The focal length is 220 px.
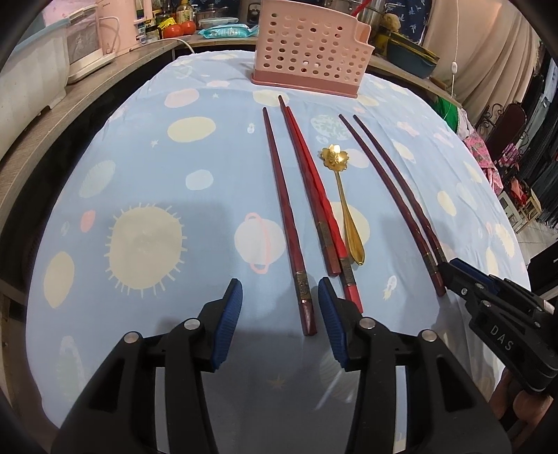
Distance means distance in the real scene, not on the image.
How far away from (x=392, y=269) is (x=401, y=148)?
17.5 cm

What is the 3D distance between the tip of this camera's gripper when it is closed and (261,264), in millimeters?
16

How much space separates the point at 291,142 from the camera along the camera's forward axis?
201 millimetres

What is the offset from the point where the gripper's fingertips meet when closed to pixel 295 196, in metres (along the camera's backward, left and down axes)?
(-0.035, -0.012, -0.058)

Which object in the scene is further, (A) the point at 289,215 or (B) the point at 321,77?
(B) the point at 321,77

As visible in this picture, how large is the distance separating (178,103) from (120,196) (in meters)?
0.156

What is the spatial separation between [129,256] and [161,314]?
0.156 feet

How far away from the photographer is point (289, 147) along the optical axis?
19.6cm

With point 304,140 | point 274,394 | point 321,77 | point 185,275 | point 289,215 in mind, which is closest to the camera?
point 274,394

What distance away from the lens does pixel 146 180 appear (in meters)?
0.154

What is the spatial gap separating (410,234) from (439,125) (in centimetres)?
37.6

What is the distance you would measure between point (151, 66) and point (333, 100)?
16.58 inches

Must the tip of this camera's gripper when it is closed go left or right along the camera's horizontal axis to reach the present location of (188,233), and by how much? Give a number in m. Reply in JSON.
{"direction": "left", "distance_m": 0.062}

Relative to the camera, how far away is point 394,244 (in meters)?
0.155

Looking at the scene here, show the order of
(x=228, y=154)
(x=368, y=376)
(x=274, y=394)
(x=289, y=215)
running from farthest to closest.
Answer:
(x=228, y=154), (x=289, y=215), (x=274, y=394), (x=368, y=376)

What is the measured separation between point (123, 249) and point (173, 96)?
23.1 centimetres

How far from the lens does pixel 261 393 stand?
92mm

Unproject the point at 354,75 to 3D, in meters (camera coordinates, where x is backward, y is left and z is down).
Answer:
(-0.273, -0.123, -0.247)

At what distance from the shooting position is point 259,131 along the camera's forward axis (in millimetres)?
204

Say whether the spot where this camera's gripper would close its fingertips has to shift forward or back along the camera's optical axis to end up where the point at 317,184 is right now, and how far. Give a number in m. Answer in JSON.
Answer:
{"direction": "forward", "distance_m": 0.040}

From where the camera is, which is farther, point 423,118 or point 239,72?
point 423,118

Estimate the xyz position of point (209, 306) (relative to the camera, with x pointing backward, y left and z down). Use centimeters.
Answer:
(-8.9, 3.2, 3.6)

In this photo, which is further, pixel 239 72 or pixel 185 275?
pixel 239 72

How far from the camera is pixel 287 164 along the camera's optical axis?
18.3 cm

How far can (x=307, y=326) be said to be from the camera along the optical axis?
0.116 metres

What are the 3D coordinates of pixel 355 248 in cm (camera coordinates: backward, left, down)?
(-14.5, -5.4, 1.5)

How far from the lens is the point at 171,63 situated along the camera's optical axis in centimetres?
33.0
